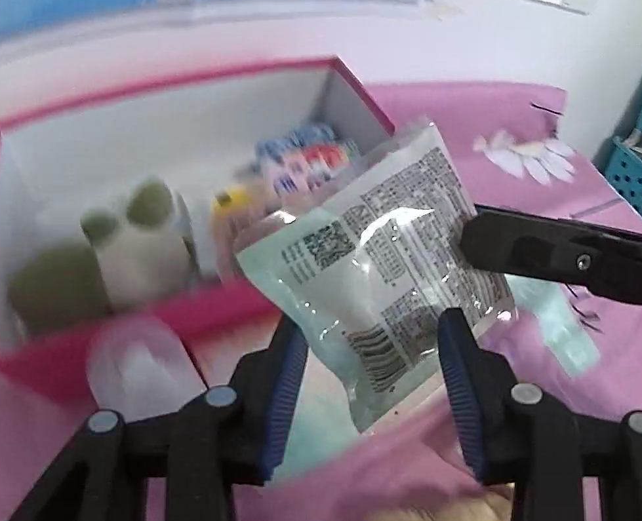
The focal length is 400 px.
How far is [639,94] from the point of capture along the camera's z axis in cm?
60.2

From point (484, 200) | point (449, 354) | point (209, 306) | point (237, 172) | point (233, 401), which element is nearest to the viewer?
point (233, 401)

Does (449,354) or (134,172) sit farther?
(134,172)

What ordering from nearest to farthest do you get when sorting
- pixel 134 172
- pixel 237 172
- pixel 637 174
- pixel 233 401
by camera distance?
pixel 233 401, pixel 134 172, pixel 237 172, pixel 637 174

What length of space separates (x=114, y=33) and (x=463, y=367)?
0.31 meters

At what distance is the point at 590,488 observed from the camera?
7.60 inches

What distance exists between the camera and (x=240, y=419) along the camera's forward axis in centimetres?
8.1

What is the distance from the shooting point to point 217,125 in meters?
0.31

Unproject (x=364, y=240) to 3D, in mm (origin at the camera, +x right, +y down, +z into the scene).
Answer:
(13, -6, 117)

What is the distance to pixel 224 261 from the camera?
0.24 metres

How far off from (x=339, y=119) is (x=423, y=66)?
0.14 m

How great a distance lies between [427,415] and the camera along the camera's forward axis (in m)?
0.24

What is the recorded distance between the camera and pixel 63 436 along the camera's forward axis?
0.664 ft

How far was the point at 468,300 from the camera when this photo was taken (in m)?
0.13

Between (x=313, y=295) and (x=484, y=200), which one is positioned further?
(x=484, y=200)

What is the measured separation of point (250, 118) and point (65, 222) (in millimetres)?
181

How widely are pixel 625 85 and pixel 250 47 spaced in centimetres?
71.8

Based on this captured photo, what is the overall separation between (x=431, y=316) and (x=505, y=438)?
6.2cm

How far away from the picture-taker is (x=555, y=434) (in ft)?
0.21

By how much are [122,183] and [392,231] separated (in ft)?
0.91

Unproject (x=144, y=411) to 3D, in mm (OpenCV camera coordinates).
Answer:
(-69, 58, 137)

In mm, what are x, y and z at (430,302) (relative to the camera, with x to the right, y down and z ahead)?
(35, 14, 127)

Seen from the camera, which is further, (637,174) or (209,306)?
(637,174)
